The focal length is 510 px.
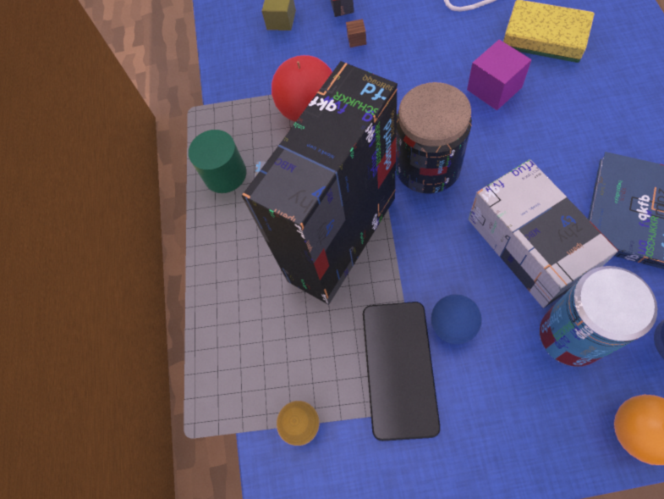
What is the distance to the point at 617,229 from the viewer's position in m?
0.569

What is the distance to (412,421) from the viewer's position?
51.6 cm

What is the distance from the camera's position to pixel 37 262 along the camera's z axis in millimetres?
821

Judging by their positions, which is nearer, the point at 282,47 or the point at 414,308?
the point at 414,308

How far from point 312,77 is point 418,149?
0.171m

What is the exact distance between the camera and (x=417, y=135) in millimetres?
530

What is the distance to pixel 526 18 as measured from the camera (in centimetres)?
68.8

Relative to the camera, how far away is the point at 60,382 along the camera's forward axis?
81.4cm

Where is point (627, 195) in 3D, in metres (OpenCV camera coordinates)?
(0.335, -0.061, 0.583)

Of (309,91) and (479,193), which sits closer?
(479,193)

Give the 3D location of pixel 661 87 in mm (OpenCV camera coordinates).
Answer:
(420, -206, 654)

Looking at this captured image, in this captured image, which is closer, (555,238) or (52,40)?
(555,238)

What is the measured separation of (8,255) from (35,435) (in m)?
0.261

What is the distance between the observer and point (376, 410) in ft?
1.718

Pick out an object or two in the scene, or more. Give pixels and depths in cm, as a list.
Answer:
- sponge [549,30]: 67.5 cm
- box [329,180]: 40.8 cm
- block [278,12]: 72.9 cm
- cube [356,33]: 71.2 cm

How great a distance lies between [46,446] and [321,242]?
0.579 metres

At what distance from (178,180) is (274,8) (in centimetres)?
85.2

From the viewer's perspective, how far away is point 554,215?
0.528 m
